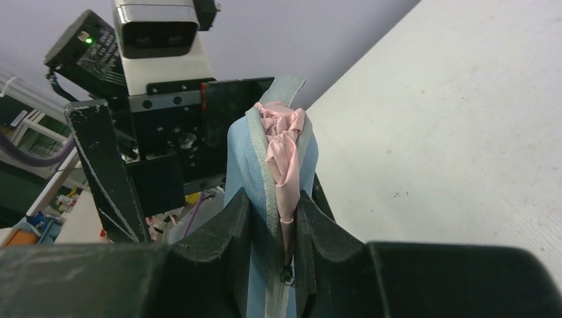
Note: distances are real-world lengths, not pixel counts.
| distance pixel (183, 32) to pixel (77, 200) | 111 in |
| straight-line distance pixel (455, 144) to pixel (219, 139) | 13 in |
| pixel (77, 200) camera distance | 95 in |
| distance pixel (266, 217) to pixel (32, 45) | 28 in |
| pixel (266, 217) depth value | 5 in |
